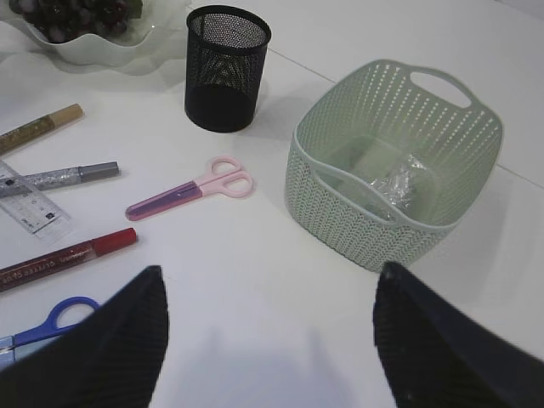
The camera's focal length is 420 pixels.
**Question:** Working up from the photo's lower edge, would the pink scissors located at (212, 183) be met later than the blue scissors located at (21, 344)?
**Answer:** yes

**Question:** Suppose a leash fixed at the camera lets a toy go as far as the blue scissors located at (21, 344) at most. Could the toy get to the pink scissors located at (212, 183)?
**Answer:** no

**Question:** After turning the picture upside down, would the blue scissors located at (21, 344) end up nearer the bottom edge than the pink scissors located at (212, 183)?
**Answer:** no

